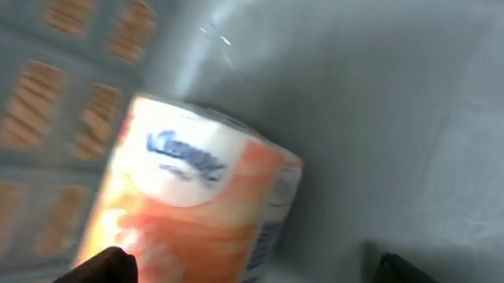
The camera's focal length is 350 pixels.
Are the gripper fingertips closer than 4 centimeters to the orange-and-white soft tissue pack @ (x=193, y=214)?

Yes.

